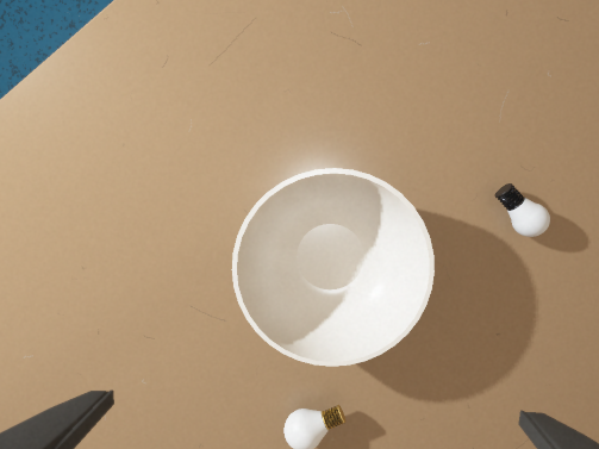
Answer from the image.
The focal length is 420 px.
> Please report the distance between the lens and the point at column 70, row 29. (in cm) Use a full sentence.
From the viewpoint of this photo, the point at column 70, row 29 is 111.4 centimeters away.
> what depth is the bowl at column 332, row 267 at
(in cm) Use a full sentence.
The bowl at column 332, row 267 is at a depth of 30.1 centimeters.
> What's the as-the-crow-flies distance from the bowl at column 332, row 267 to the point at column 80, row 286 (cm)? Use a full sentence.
The point at column 80, row 286 lies at a distance from the bowl at column 332, row 267 of about 18.7 centimeters.
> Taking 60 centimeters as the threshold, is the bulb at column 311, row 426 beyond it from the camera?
no
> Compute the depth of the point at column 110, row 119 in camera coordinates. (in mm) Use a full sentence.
The distance between the lens and the point at column 110, row 119 is 298 millimeters.
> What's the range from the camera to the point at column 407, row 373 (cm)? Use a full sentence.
The point at column 407, row 373 sits 31.2 centimeters from the camera.
